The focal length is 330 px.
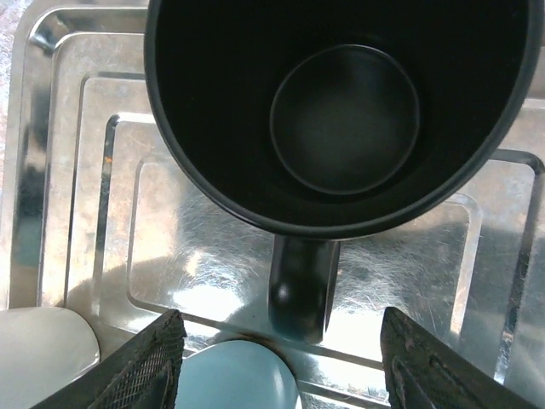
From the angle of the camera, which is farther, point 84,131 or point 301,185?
point 84,131

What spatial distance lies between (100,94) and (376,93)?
15.5 centimetres

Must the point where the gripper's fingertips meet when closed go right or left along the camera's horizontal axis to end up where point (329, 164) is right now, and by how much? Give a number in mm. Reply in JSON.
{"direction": "right", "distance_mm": 24}

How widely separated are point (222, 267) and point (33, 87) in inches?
6.31

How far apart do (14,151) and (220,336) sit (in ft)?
0.558

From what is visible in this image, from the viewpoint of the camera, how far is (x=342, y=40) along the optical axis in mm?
153

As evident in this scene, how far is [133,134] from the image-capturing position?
189 millimetres

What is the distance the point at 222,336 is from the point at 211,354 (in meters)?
0.036

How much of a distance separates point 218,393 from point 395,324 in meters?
0.077

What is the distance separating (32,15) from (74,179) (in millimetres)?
96

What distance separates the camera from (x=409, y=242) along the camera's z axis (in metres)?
0.155

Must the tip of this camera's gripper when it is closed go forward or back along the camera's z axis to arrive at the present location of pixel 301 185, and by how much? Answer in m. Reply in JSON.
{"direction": "forward", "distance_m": 0.065}

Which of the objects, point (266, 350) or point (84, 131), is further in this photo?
point (84, 131)

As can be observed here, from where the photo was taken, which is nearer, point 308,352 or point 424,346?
point 424,346

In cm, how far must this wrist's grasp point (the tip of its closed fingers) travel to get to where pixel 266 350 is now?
8.1

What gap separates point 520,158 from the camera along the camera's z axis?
0.142 meters

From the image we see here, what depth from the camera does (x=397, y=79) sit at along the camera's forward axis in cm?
15.1

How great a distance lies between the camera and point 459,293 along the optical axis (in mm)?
150

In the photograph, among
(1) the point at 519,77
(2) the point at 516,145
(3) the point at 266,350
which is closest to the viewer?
(1) the point at 519,77

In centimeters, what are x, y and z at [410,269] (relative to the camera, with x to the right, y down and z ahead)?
(6.3, 3.0, 15.5)

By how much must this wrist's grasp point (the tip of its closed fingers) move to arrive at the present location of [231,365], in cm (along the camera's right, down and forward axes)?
(-2.1, 3.3, 4.5)

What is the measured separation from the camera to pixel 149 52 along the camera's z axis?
77 millimetres

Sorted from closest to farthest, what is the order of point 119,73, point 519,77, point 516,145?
point 519,77
point 516,145
point 119,73

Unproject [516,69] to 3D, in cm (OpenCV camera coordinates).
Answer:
(4.8, -2.7, 6.6)

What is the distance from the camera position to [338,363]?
0.543 ft

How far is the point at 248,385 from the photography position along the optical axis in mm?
133

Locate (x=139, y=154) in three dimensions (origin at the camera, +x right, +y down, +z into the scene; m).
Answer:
(-0.078, -0.029, 0.189)
